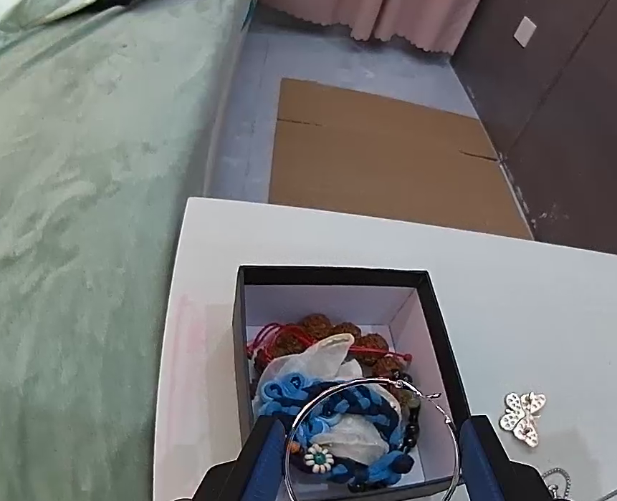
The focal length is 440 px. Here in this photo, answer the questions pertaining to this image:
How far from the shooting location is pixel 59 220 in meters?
0.282

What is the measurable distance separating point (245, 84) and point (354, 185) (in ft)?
1.645

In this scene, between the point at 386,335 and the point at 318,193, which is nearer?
the point at 386,335

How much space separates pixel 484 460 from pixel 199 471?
6.26 inches

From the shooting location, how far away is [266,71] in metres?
1.317

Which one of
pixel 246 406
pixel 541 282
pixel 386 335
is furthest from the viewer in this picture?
pixel 541 282

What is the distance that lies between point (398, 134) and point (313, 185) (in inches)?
14.52

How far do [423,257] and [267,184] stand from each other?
27.79 inches

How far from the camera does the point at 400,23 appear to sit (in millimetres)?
1487

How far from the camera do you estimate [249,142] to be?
1072mm

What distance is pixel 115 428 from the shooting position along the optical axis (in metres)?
0.205

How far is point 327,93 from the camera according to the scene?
4.240ft

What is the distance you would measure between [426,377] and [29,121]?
402 mm

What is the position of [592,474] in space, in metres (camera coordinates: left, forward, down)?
(-0.190, 0.225, 0.149)

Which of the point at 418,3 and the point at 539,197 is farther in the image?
the point at 418,3

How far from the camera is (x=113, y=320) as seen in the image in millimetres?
246

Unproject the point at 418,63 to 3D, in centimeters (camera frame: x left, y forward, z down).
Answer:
(-40.1, 158.3, -74.5)

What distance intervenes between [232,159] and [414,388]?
88.4cm

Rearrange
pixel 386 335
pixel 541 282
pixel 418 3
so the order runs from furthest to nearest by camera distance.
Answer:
pixel 418 3 → pixel 541 282 → pixel 386 335

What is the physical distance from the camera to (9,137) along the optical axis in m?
0.328

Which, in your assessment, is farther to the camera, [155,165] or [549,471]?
[155,165]

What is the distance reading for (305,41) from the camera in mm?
1513

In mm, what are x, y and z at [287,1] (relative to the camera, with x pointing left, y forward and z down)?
(103, 1416, -906)
